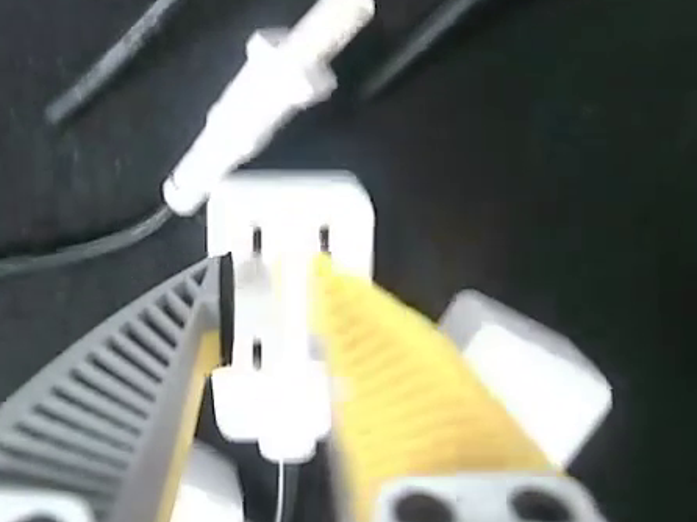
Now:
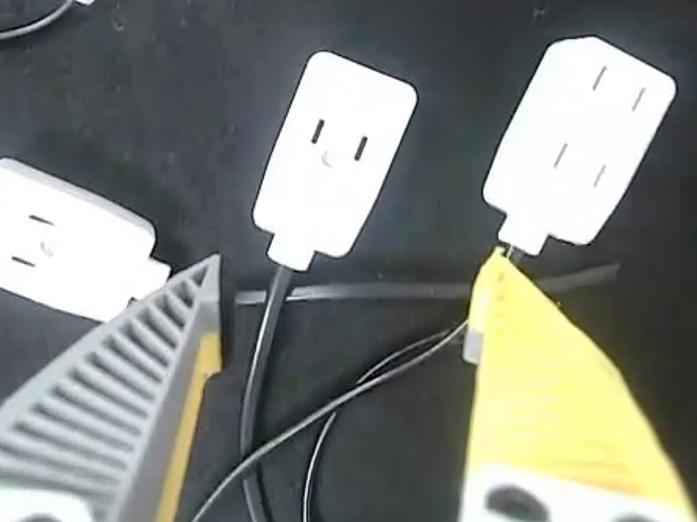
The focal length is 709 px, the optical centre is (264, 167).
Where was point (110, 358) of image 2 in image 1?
on the gripper
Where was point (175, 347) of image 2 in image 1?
on the gripper
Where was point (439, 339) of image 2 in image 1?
out of view
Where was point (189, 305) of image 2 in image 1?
on the gripper
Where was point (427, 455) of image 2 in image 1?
out of view
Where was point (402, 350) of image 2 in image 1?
out of view
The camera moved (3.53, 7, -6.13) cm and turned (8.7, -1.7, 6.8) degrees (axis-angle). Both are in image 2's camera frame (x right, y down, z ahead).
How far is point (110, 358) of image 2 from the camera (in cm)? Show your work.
In image 1: it moves with the camera, so can't triangulate
Estimated depth ≈ 10.0 cm
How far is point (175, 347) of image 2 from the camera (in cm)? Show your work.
In image 1: it moves with the camera, so can't triangulate
Estimated depth ≈ 10.7 cm
